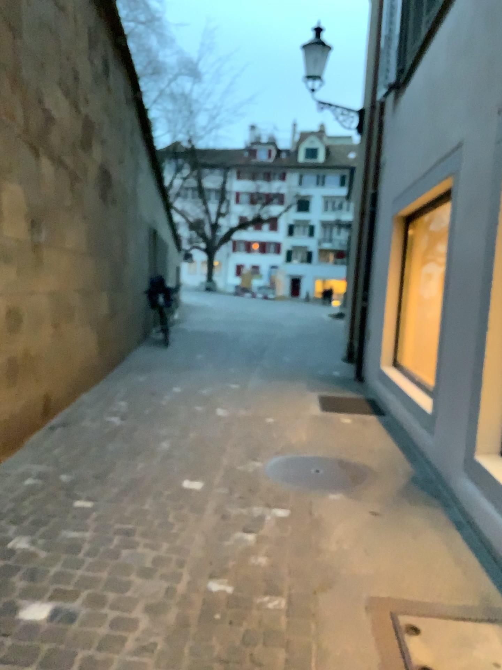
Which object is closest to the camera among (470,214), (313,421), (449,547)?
(449,547)

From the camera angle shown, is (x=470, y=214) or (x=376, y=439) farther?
(x=376, y=439)

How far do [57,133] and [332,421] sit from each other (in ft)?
10.6

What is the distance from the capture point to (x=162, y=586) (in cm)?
227

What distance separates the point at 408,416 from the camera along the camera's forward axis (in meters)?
4.62

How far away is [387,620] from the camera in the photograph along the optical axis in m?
2.09

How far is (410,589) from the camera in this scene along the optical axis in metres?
2.33

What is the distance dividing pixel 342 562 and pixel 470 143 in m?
2.51

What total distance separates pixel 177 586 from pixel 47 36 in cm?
396

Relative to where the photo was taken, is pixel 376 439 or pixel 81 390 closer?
pixel 376 439

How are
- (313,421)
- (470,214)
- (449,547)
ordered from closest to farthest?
1. (449,547)
2. (470,214)
3. (313,421)

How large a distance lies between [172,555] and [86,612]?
0.53m

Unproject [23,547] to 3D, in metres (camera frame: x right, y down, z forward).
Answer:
(-0.97, 0.94, 2.44)

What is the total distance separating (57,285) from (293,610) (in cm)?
310

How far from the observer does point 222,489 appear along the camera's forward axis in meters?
3.31

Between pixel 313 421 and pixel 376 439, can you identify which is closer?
pixel 376 439

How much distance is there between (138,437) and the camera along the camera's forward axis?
4117 mm

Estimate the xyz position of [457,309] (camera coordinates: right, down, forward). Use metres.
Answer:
(1.29, -0.12, 3.52)

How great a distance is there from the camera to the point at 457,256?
356 centimetres

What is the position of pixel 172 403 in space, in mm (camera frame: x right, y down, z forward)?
(-681, 663, 4992)

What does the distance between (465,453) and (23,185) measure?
3115 mm

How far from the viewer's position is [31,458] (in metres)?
3.49

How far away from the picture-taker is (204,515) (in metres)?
2.94
